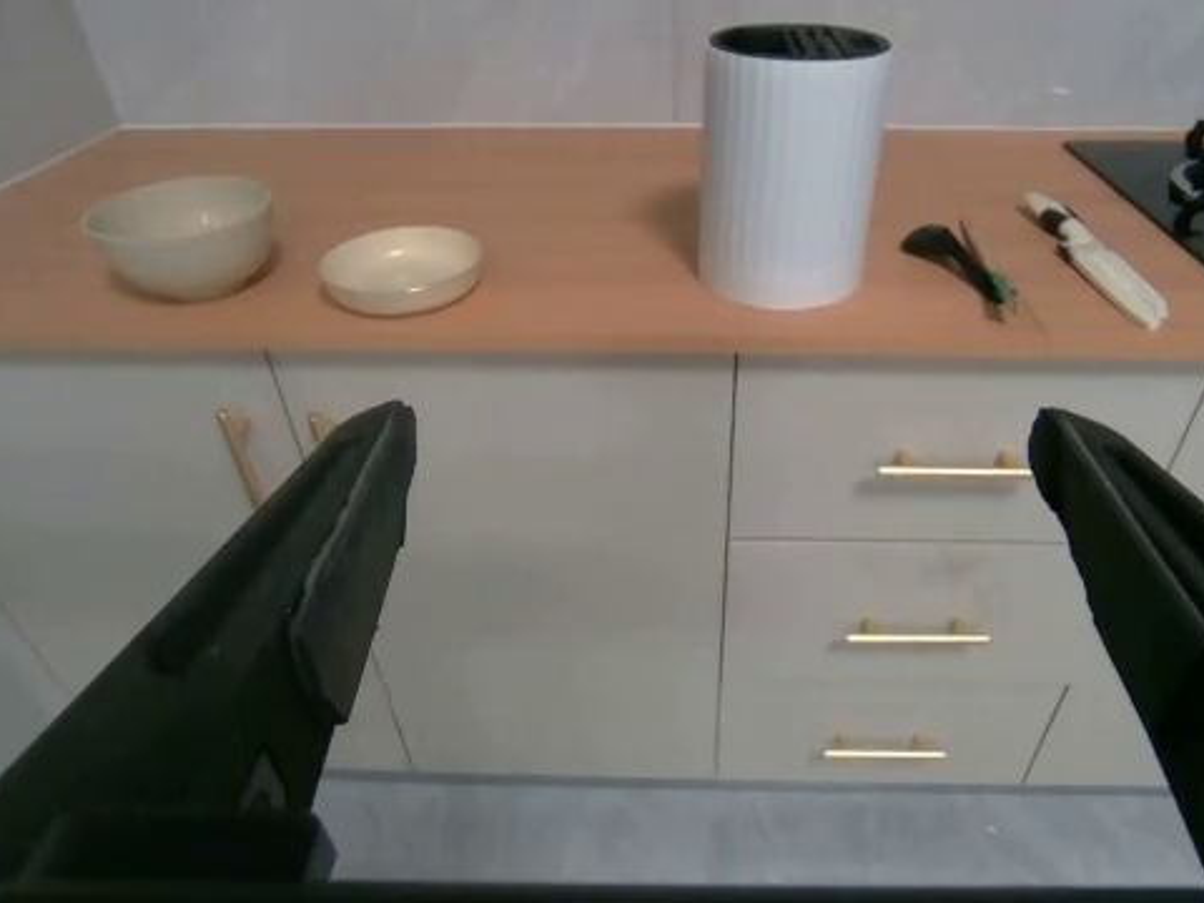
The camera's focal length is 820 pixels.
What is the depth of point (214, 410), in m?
0.69
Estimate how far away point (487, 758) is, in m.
1.02
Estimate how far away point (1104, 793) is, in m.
1.09
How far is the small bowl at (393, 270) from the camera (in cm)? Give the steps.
True size ~ 13.5 cm
Edge pixels: (319, 270), (480, 270)
Size in the image = 480 - 319 = 161 px
Depth = focal length * true size / size in the image = 820 * 13.5 / 161 = 68.8 cm
